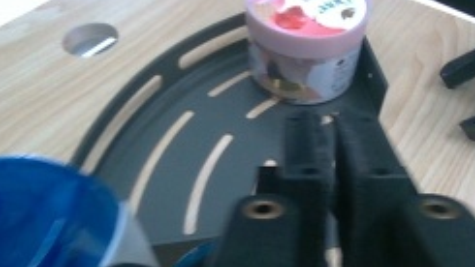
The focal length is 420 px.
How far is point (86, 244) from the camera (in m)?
0.105
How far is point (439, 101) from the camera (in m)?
0.361
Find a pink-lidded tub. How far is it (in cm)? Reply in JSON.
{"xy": [309, 6], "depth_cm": 31.7}
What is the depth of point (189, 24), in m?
0.413
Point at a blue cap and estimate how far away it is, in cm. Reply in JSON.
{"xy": [10, 240], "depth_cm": 9.2}
